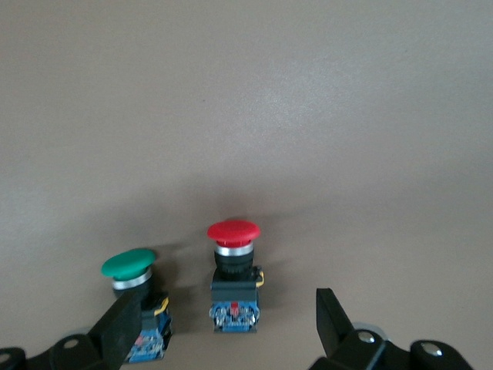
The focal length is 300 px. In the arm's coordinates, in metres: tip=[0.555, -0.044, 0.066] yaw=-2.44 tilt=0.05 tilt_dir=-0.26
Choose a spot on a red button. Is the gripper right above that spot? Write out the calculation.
Red button: at (233, 274)
Spot straight below the gripper: (234, 264)
Gap right in the image: about -0.001 m
Gap up in the image: about -0.008 m
Image right, in the arm's axes = (cos(yaw), sin(yaw)) = (cos(-2.44), sin(-2.44)) = (-0.764, -0.645)
Image up, in the arm's axes = (-sin(yaw), cos(yaw)) = (0.645, -0.764)
Move = gap right * image right + gap up * image up = -0.001 * (-0.764, -0.645) + (-0.008) * (0.645, -0.764) = (-0.004, 0.007) m
Target = tip + move = (0.555, -0.044) + (-0.004, 0.007) = (0.551, -0.037) m
Length of the move = sqrt((-0.004)^2 + 0.007^2) = 0.008 m
Lined up (within 0.02 m)? 0.008 < 0.02, so yes
